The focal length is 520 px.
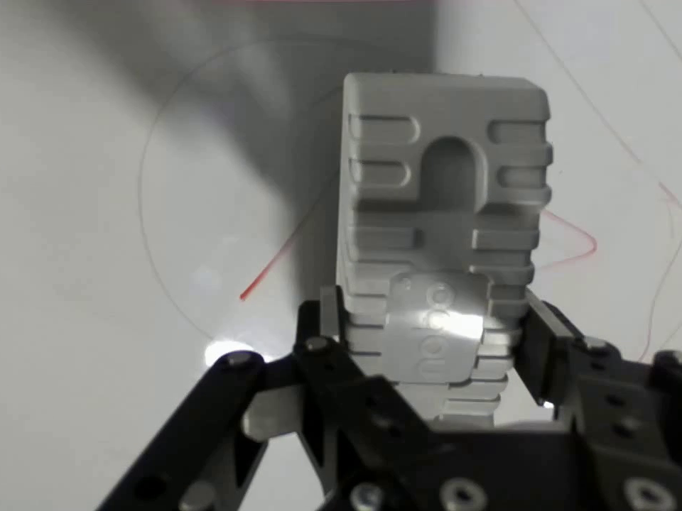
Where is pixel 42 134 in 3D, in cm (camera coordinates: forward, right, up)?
(19.7, -11.3, 4.6)

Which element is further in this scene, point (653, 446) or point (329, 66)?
point (329, 66)

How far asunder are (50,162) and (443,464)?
7.48 inches

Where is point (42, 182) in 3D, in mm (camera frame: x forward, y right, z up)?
(205, -117, 29)

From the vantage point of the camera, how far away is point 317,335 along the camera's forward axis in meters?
0.140

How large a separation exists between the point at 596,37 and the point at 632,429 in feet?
0.654

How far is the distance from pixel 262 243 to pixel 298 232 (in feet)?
0.055

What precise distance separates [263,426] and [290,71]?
0.142 meters

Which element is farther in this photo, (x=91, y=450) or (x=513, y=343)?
(x=91, y=450)

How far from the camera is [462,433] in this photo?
0.098 meters

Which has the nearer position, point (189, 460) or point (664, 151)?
point (189, 460)

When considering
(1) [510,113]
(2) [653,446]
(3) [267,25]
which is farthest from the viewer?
(3) [267,25]

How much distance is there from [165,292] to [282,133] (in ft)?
0.293

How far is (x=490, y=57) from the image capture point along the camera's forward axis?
223 mm

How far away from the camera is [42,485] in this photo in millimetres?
268

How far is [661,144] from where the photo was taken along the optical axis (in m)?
0.261

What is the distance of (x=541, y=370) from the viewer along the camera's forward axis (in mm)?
145

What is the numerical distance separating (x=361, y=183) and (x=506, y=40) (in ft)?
0.424

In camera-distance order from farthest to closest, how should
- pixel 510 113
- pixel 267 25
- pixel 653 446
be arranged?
1. pixel 267 25
2. pixel 510 113
3. pixel 653 446

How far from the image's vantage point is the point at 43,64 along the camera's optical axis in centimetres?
18.8

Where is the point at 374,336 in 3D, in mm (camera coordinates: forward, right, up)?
(152, 10, -24)

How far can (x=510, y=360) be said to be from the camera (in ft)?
0.520

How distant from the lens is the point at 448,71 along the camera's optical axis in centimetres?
22.1
